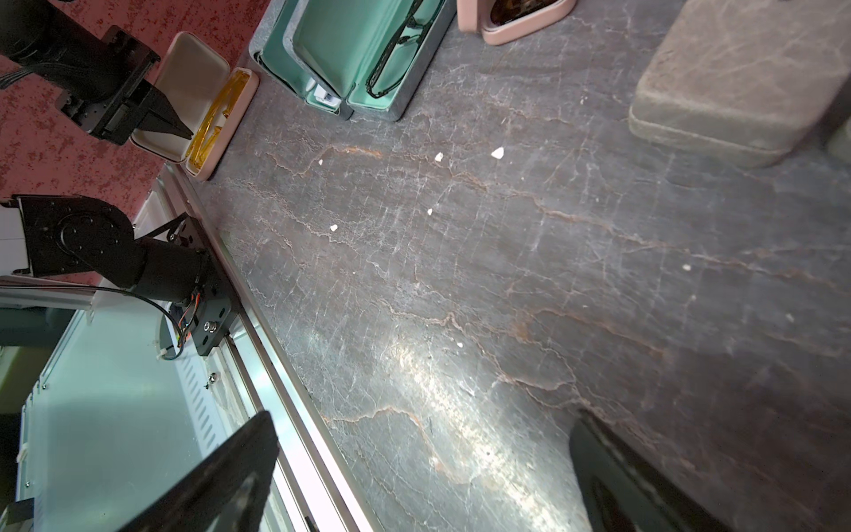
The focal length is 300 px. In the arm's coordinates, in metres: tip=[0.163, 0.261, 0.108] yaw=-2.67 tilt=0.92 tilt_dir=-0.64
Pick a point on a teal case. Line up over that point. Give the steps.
Teal case: at (323, 43)
Where the gripper would land: (504, 405)
Gap right in the picture ≈ -0.118 m
Gap up in the picture ≈ 0.269 m
Picture right, in the arm's axes = (cos(yaw), sin(yaw)) = (cos(-2.67), sin(-2.67)) = (-0.891, -0.454)
Picture up, in the arm's axes = (-sin(yaw), cos(yaw)) = (0.454, -0.891)
Move = gap right · picture right + gap up · picture up = -0.118 · (-0.891, -0.454) + 0.269 · (0.454, -0.891) = (0.227, -0.186) m
Goal = tip + move = (0.163, 0.261) + (0.227, -0.186) = (0.390, 0.075) m
Distance to move = √(0.227² + (-0.186)²) = 0.293 m
Lined up to begin with (within 0.02 m)? 0.293 ≥ 0.02, so no
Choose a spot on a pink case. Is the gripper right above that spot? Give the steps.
Pink case: at (468, 19)
Where the gripper would land: (504, 405)
Gap right in the picture ≈ 0.005 m (measured parallel to the ground, though from here the point appears left of the landing spot)
Gap up in the picture ≈ 0.242 m
Picture right, in the arm's axes = (cos(yaw), sin(yaw)) = (cos(-2.67), sin(-2.67)) = (-0.891, -0.454)
Picture up, in the arm's axes = (-sin(yaw), cos(yaw)) = (0.454, -0.891)
Move = gap right · picture right + gap up · picture up = 0.005 · (-0.891, -0.454) + 0.242 · (0.454, -0.891) = (0.105, -0.218) m
Goal = tip + move = (0.163, 0.261) + (0.105, -0.218) = (0.268, 0.043) m
Distance to move = √(0.105² + (-0.218)²) = 0.242 m
Lined up (within 0.02 m)? 0.242 ≥ 0.02, so no
